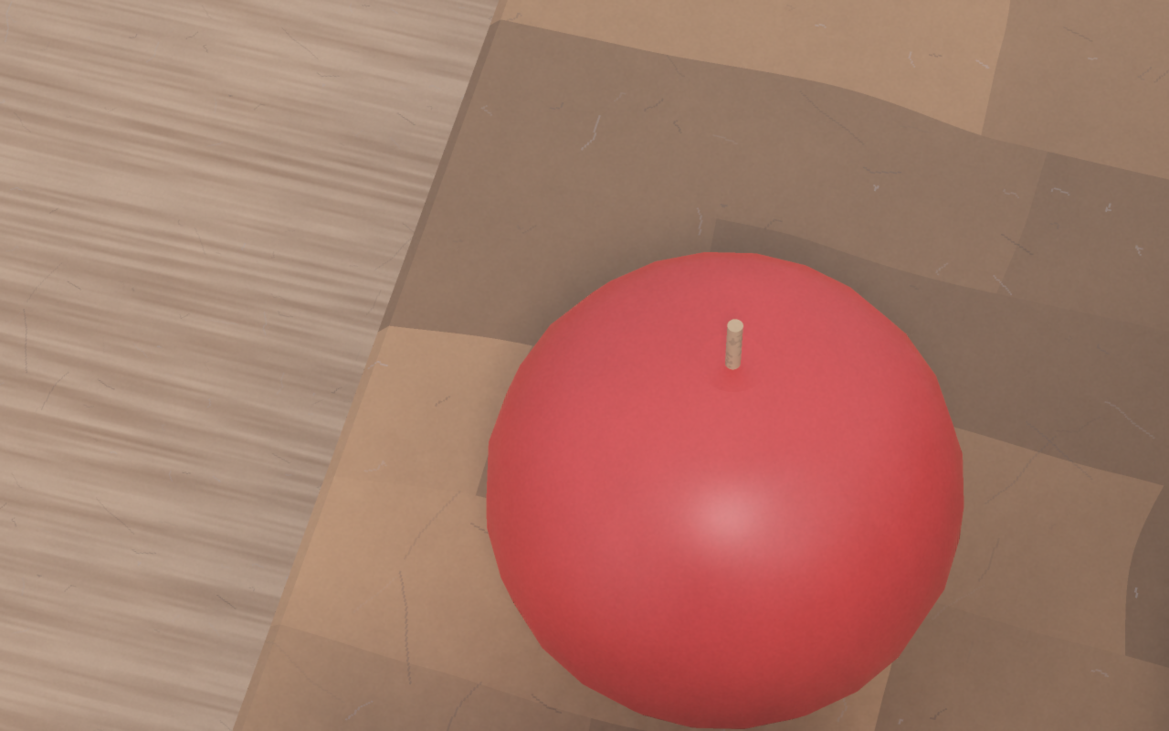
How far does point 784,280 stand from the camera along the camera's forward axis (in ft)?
2.799

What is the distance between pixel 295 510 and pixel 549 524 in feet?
2.993

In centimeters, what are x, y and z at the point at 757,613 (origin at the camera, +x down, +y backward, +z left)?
(3.9, -83.2, -2.7)

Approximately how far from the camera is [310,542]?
903 mm

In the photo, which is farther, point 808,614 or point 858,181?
point 858,181

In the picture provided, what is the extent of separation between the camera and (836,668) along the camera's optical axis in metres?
0.846

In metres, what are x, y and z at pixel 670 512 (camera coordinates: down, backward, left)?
(0.023, -0.829, -0.014)

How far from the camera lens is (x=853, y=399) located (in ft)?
2.750

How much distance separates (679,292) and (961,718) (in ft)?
0.305

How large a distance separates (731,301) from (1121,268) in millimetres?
119

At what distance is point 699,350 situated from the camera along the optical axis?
2.751 feet

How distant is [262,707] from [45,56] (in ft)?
3.273

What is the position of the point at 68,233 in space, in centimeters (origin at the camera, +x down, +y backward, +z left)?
(-4.6, -181.3, 17.8)

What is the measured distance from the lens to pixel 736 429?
0.831 metres

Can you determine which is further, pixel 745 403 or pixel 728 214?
pixel 728 214

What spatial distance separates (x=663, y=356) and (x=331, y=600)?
3.55 inches

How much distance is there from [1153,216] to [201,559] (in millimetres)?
827

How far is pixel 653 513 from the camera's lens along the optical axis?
0.830 m

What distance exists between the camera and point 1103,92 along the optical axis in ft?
3.159

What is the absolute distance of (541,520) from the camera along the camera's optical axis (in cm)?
84.2
